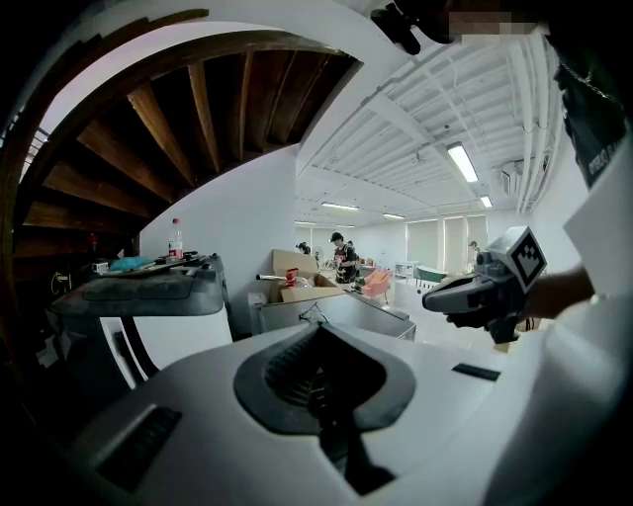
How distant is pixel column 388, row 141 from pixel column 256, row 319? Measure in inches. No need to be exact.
106
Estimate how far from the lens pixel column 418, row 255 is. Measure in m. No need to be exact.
5.57
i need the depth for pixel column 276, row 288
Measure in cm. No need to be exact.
121
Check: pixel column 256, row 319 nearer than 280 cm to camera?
Yes.
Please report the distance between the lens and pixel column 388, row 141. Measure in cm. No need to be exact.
169
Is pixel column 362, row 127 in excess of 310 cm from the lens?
No.
